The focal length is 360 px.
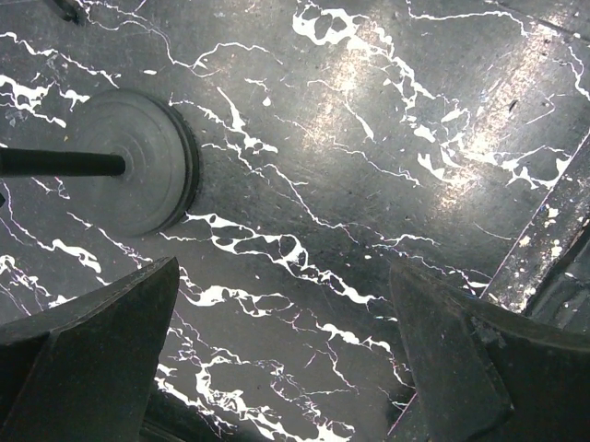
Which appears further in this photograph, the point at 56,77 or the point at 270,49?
the point at 56,77

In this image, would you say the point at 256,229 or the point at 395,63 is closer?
the point at 395,63

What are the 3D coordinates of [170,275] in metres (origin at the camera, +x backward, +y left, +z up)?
(-0.138, 0.045, -0.020)

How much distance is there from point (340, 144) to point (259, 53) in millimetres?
86

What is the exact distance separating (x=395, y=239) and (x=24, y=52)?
333mm

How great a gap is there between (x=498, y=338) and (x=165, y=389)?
1.031 ft

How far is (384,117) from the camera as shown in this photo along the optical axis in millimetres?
244

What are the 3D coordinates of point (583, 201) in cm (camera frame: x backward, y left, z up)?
(-23.1, -19.1, 1.5)

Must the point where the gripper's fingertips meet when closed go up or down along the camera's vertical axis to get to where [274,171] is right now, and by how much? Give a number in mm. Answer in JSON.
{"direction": "up", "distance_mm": 57}

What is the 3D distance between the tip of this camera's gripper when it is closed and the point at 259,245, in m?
0.130

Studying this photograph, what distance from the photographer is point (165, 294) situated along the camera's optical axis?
133 mm

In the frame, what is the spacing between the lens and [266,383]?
29.7 cm

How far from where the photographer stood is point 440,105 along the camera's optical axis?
0.235m

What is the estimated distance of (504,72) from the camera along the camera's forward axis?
224 millimetres

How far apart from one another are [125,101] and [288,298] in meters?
0.192

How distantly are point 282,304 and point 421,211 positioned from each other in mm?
125

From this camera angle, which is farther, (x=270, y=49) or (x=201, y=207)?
(x=201, y=207)

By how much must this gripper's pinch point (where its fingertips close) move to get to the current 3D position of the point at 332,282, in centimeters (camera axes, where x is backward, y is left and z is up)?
(-12.1, -3.5, -2.5)

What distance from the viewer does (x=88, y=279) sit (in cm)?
31.8

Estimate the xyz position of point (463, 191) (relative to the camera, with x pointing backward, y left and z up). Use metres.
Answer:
(-0.241, -0.117, 0.021)

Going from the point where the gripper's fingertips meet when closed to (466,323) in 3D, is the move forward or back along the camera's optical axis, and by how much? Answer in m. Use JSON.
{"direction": "back", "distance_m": 0.062}

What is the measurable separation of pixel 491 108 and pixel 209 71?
195mm

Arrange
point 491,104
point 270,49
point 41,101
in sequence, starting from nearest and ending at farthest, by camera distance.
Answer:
point 491,104, point 270,49, point 41,101

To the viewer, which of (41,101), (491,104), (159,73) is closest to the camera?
(491,104)

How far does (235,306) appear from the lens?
29.1 cm

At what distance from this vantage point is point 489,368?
0.252 feet

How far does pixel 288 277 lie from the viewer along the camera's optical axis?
278 mm
